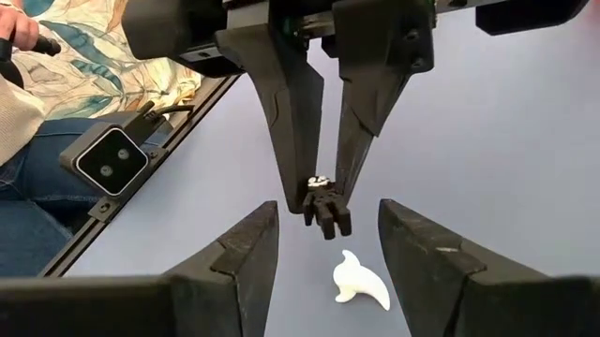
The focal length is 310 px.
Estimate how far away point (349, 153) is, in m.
0.117
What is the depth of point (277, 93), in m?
0.126
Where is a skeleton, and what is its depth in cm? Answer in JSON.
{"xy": [327, 217], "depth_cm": 10.7}
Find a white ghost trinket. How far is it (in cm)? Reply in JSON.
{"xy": [361, 282], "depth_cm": 16.2}
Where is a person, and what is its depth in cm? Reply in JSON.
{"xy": [37, 140], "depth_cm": 55.0}
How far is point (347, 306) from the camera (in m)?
0.162
